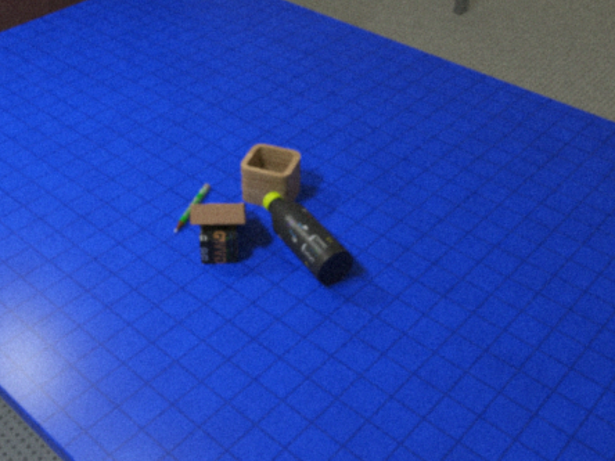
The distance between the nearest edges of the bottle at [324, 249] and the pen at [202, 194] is 4 inches.
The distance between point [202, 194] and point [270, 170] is 5 inches.
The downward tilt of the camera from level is 40 degrees.
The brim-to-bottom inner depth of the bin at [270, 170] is 2 inches.
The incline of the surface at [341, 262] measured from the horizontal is 90 degrees.
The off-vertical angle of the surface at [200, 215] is 38 degrees.
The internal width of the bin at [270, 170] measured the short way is 2 inches.
